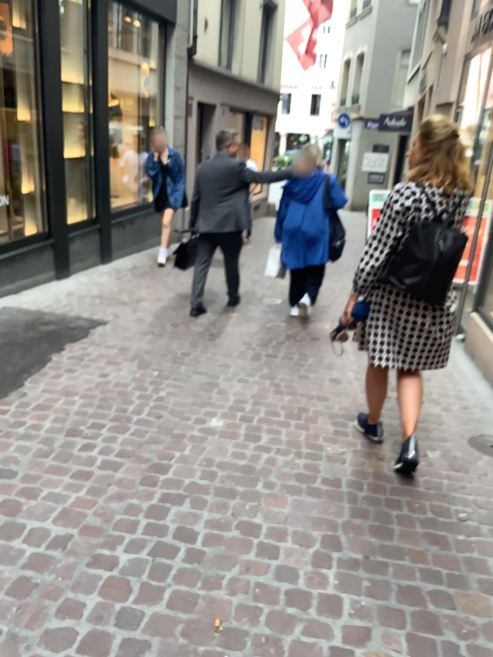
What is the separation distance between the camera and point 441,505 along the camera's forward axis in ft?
8.14

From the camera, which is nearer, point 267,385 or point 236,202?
point 267,385

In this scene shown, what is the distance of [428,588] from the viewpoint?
196 centimetres

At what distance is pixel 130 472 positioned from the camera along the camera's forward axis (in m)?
2.52

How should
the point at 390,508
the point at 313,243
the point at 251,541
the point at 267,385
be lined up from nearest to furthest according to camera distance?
the point at 251,541 → the point at 390,508 → the point at 267,385 → the point at 313,243

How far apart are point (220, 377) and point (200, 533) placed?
168cm

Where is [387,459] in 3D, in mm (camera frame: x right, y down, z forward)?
(737, 716, 2863)

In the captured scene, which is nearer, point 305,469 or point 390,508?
point 390,508

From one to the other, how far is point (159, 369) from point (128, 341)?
1.94ft

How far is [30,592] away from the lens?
1794mm

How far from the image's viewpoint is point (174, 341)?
4.41 m

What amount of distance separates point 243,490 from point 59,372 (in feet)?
5.51

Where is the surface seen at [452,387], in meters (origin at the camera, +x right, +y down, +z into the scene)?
(1.47, 0.47, 3.94)

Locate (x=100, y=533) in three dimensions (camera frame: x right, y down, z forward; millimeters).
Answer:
(-551, 805, 2092)

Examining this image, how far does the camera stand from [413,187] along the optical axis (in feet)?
7.91

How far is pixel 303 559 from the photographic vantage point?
2029 mm

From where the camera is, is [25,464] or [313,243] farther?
[313,243]

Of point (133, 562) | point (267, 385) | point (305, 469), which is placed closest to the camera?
point (133, 562)

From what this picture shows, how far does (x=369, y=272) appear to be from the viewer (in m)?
2.50

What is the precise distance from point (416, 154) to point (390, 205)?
0.25 metres

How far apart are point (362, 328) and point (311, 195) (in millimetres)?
2492

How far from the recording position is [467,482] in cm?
269

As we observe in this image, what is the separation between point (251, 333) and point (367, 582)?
296cm
